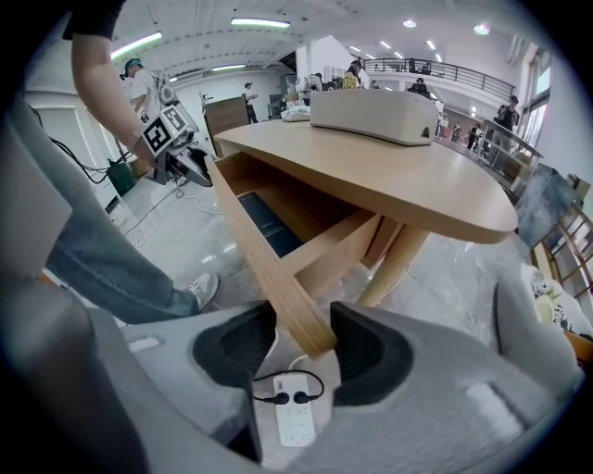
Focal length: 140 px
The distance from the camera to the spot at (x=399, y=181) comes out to 88mm.
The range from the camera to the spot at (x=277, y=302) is 89mm.
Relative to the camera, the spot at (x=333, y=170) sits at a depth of 100mm.
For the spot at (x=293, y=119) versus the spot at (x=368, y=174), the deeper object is the spot at (x=293, y=119).
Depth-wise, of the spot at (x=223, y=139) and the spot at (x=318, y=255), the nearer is the spot at (x=318, y=255).
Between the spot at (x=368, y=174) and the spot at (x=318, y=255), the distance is 73mm.
